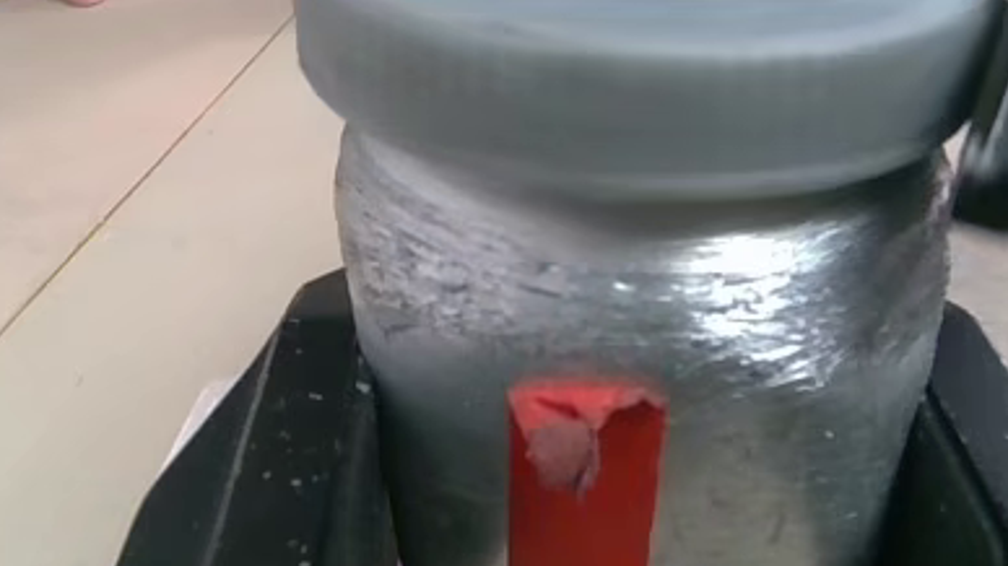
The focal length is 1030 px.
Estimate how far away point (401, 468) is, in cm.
7.4
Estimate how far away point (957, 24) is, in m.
0.06
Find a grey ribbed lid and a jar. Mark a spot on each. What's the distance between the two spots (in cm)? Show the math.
Grey ribbed lid: pixel (611, 24), depth ~ 5.4 cm
Jar: pixel (650, 97), depth ~ 5.3 cm
Offset in the image plane ~ 0.4 cm
Depth offset = 5.4 - 5.3 = 0.1 cm
Distance = sqrt(offset in the image plane**2 + depth offset**2) = sqrt(0.4**2 + 0.1**2) = 0.4 cm
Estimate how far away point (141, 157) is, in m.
0.46
